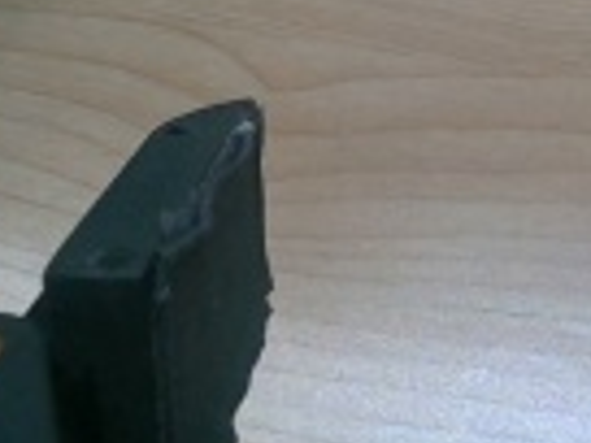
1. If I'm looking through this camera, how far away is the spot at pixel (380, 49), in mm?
It's about 209 mm away.
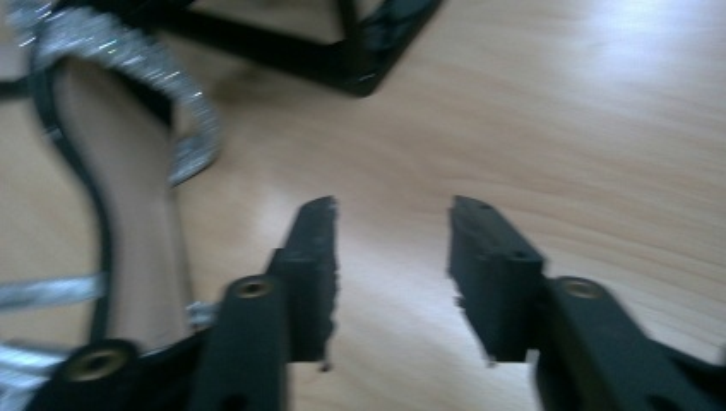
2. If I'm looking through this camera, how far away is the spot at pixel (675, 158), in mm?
It's about 192 mm away.
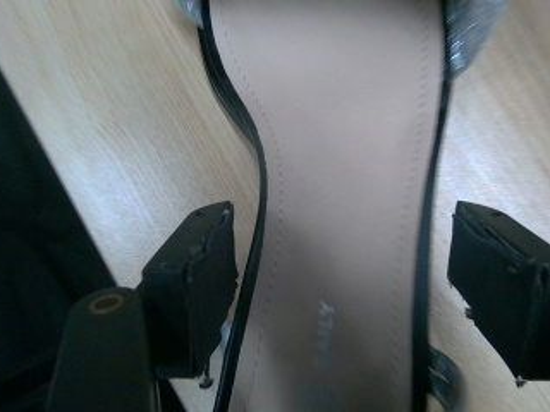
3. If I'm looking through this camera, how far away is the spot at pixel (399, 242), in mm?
It's about 98 mm away.
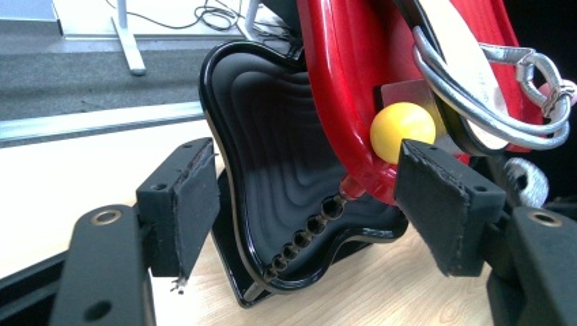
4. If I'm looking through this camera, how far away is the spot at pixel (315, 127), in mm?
It's about 416 mm away.
